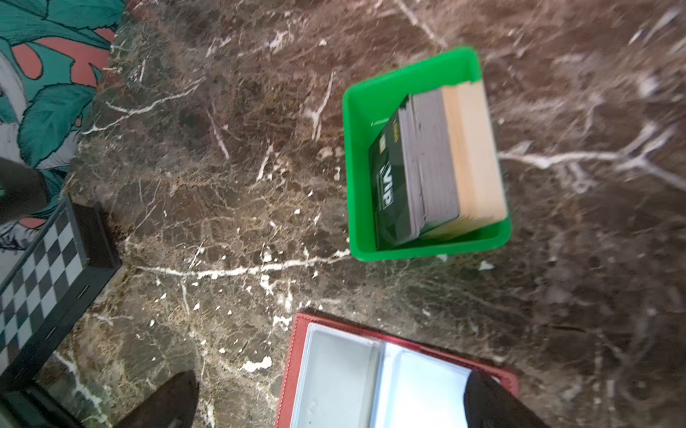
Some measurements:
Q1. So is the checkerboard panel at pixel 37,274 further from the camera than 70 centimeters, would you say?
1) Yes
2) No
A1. 2

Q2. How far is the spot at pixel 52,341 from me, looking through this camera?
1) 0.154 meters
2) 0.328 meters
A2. 2

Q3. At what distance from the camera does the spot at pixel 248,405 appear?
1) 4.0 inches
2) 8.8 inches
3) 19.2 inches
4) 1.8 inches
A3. 2

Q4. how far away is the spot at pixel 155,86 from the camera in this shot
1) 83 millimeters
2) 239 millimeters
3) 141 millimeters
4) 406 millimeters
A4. 4

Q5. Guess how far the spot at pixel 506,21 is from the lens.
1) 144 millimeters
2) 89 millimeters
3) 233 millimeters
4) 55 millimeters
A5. 3

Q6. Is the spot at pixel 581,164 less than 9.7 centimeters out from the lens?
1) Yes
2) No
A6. 2

